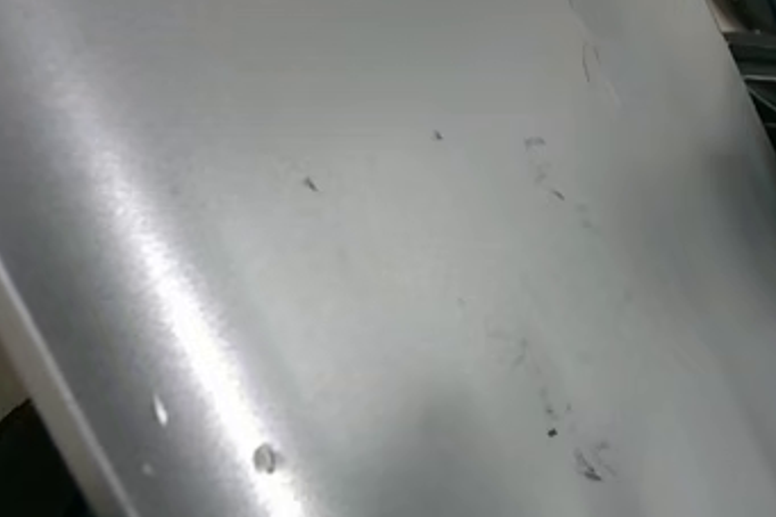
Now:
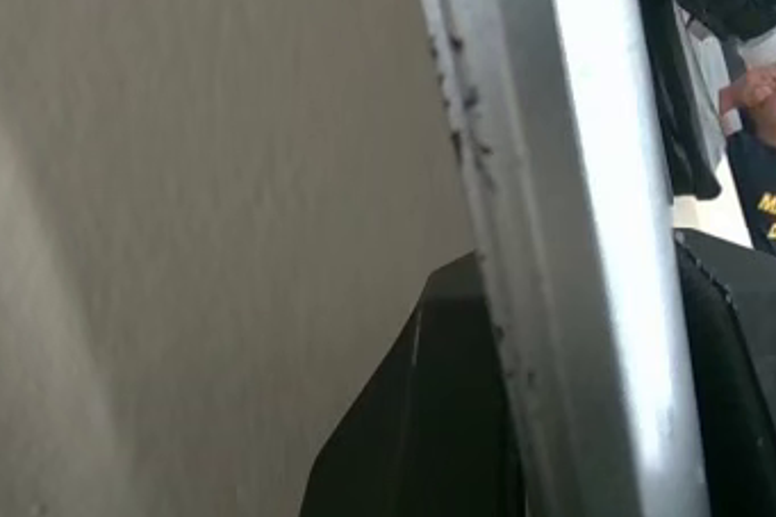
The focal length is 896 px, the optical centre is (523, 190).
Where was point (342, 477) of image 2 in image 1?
on the gripper
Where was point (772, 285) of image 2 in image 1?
on the gripper
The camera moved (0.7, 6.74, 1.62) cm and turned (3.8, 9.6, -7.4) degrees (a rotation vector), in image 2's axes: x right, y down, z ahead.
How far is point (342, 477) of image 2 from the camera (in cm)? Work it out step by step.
Match in image 1: it moves with the camera, so can't triangulate
Depth by eye ~ 6.4 cm
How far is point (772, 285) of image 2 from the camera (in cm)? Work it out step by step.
Match in image 1: it moves with the camera, so can't triangulate
Depth by eye ~ 7.3 cm
